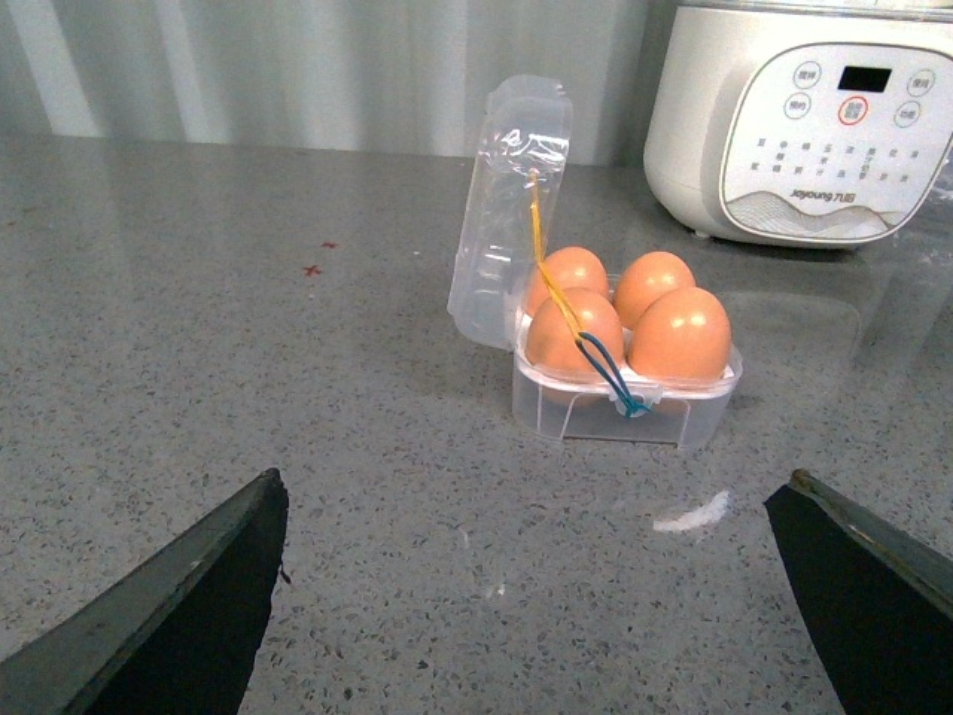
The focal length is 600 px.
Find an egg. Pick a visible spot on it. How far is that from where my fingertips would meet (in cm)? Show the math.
Where the fingertips would meet: pixel (527, 491), depth: about 10.2 cm
Egg: pixel (682, 331), depth: about 24.3 cm
Forward = object depth - fingertip depth = 24.3 - 10.2 = 14.1 cm
Right of the fingertips: about 7.6 cm
Down from the fingertips: about -3.6 cm
Straight-line distance = sqrt(forward^2 + right^2 + down^2) = sqrt(14.1^2 + 7.6^2 + (-3.6)^2) = 16.4 cm
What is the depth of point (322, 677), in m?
0.171
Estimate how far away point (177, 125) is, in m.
0.694
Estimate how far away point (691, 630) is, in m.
0.188
